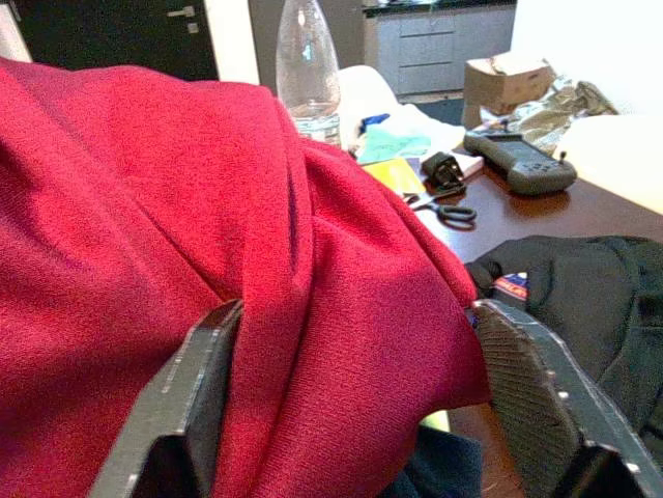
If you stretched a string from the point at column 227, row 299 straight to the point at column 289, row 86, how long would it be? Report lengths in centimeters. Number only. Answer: 45.8
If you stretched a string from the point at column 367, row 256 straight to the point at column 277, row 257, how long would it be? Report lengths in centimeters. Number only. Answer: 2.4
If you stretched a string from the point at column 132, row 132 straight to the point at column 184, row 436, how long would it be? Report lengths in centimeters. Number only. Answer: 9.1
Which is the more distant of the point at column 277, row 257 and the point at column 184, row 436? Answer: point at column 277, row 257
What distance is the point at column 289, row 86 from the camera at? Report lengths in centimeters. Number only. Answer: 51.1
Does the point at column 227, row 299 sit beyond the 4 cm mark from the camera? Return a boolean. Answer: true
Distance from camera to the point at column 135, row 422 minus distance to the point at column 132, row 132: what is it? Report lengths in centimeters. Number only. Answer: -5.5
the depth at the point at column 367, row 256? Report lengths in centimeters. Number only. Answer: 10.4
